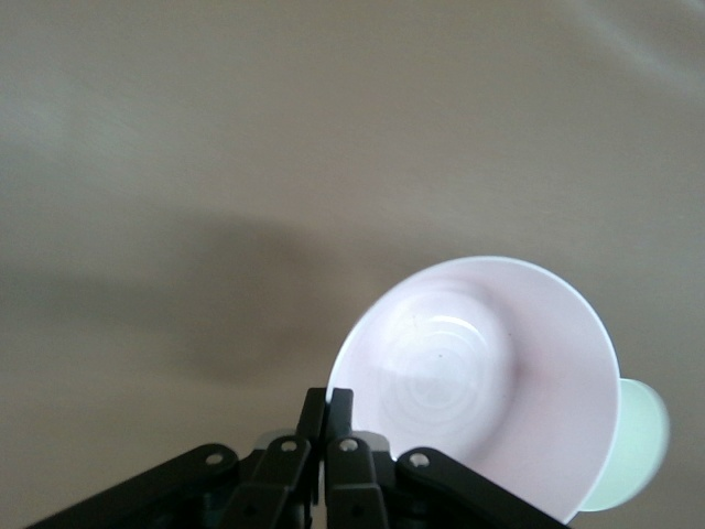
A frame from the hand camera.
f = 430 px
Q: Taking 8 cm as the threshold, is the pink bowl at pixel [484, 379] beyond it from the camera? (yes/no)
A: Yes
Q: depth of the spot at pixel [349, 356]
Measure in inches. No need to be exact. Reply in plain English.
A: The spot at pixel [349, 356] is at a depth of 7 in.
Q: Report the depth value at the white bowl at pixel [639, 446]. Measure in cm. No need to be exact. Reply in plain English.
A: The z-distance from the camera to the white bowl at pixel [639, 446] is 37 cm.
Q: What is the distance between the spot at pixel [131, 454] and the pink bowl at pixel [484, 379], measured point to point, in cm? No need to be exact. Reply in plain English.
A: From the spot at pixel [131, 454] to the pink bowl at pixel [484, 379] it is 26 cm.
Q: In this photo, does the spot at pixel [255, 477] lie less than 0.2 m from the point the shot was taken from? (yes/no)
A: Yes
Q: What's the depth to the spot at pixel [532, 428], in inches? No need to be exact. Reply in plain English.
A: The spot at pixel [532, 428] sits 7 in from the camera.
